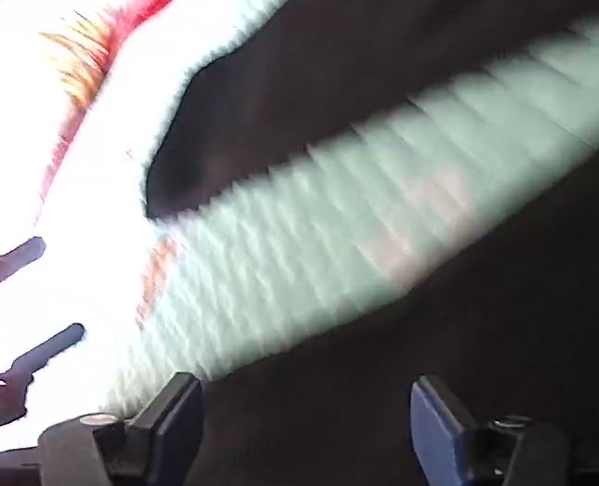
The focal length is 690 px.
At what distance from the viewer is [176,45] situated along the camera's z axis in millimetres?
973

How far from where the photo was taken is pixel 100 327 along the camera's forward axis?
60.0cm

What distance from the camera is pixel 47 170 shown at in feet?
4.072

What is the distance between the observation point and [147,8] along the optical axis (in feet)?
4.606

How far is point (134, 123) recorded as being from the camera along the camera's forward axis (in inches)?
38.75

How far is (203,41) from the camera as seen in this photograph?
2.781ft

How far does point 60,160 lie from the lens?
127.2cm

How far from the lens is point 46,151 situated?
4.060 ft

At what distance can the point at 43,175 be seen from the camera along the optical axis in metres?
1.231
